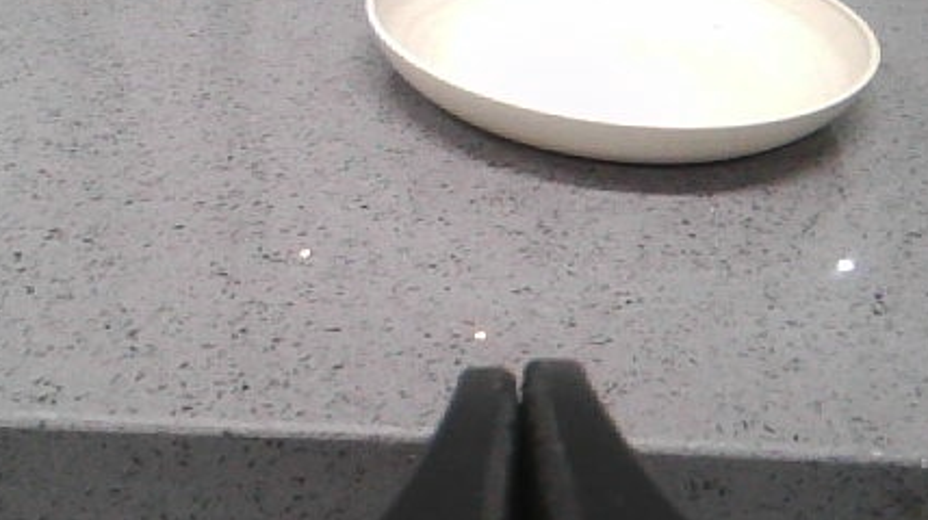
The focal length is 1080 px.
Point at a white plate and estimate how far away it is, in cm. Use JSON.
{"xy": [614, 48], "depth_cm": 44.7}
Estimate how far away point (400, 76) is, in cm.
41.6
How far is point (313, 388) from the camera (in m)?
0.258
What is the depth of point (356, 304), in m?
0.288
